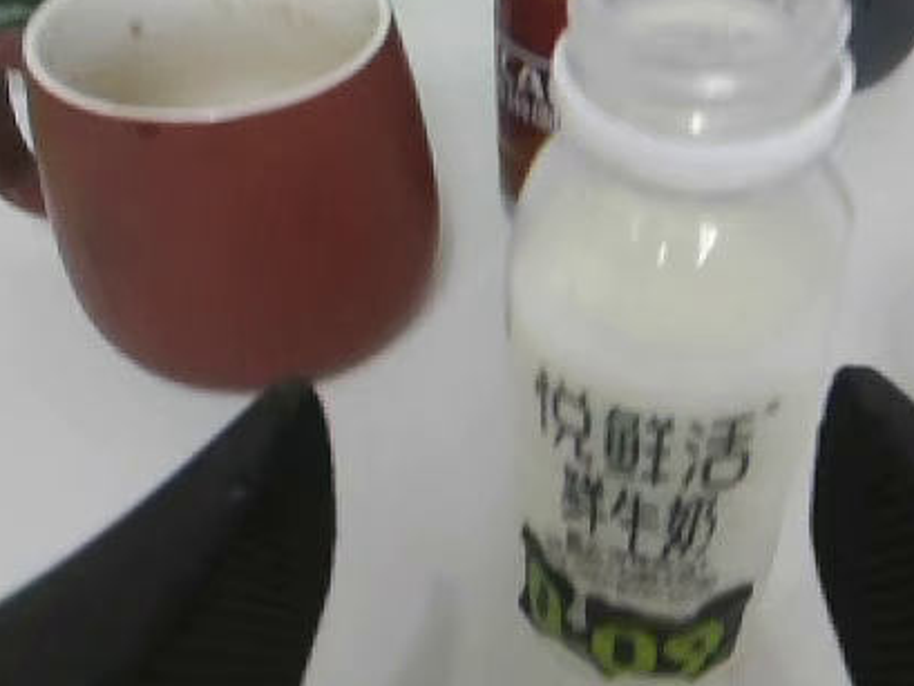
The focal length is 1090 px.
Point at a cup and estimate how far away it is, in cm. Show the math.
Pixel: (231, 175)
Opposite edges: (49, 220), (415, 103)
Apparent span = sqrt((415 - 49)**2 + (220 - 103)**2) = 384 px
Physical span ~ 8.3 cm
Distance from the camera = focal length * physical span / apparent span = 1090 * 8.3 / 384 = 23.6 cm
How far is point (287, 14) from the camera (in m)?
0.276
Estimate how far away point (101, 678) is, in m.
0.068
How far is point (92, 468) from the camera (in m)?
0.243
